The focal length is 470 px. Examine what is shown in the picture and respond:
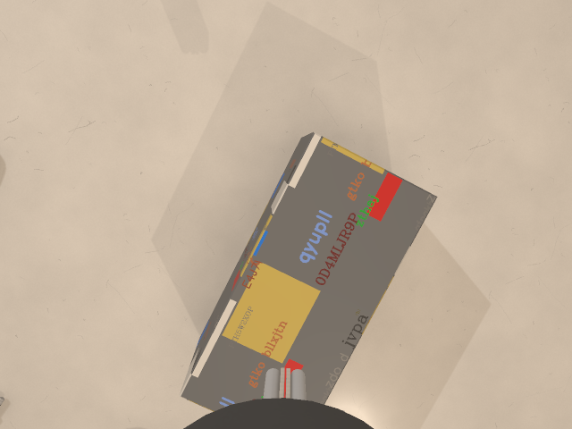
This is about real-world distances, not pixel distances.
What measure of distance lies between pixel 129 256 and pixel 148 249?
14 millimetres

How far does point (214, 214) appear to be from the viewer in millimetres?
314

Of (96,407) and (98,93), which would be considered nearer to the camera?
(98,93)

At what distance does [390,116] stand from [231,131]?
4.14 inches

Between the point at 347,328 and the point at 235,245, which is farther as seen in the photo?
the point at 235,245

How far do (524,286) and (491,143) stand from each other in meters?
0.104

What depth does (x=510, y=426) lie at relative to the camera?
13.51 inches

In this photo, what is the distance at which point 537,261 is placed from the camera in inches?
12.92

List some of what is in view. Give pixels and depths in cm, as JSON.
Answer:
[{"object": "box", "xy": [307, 276], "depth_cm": 23.8}]

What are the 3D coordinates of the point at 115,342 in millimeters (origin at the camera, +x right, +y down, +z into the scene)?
(-117, 88, 322)

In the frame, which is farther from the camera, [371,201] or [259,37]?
[259,37]

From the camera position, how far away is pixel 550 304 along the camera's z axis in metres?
0.333

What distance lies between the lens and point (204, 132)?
0.307 meters

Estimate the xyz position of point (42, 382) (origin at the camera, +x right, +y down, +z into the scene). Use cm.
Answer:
(-16.8, 11.6, 32.3)

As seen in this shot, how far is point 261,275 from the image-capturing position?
0.237 m

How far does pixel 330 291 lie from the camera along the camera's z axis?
9.43 inches

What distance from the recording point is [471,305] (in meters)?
0.330

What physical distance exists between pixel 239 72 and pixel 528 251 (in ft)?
0.764
